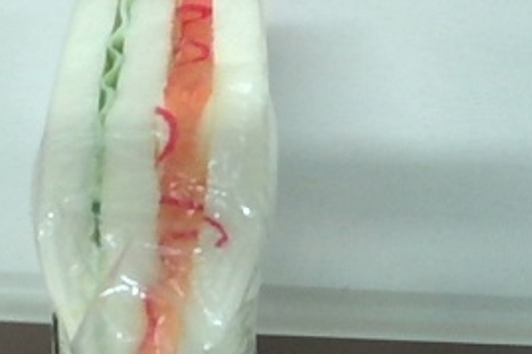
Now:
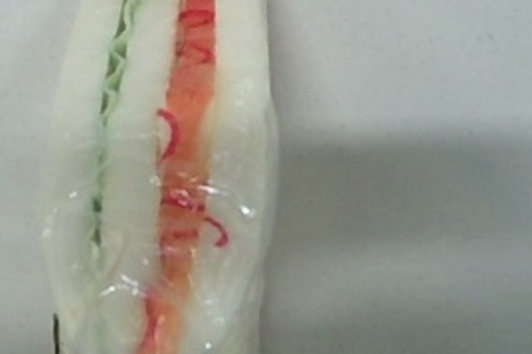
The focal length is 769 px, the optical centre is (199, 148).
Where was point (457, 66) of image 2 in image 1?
out of view
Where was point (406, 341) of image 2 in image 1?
[378, 177]
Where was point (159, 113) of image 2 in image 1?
moved
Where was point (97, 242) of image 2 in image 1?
moved
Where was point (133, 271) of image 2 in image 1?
moved
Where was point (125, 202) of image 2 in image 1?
moved
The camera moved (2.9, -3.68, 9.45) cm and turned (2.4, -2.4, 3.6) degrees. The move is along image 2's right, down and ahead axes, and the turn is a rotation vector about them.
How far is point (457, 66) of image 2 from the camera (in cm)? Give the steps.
Match in image 1: out of view, so can't triangulate
Estimated depth ≈ 21.5 cm
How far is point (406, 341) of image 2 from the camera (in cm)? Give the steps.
Match in image 1: (378, 177)
Lens distortion: small
With the camera's turn undone = (378, 177) rotated by (-2.4, 2.4, -3.6) degrees = (415, 197)
Shift in y = 197 - 341 = -144 px
Pixels from centre = 197 - 148 = 49 px
Depth = (focal length × move down - pixels from centre × move ahead) / shift = (769 × (-3.68) - 49 × 9.45) / (-144) = (-2829.92 - 463.05) / (-144) = -3292.97 / (-144) = 22.9 cm
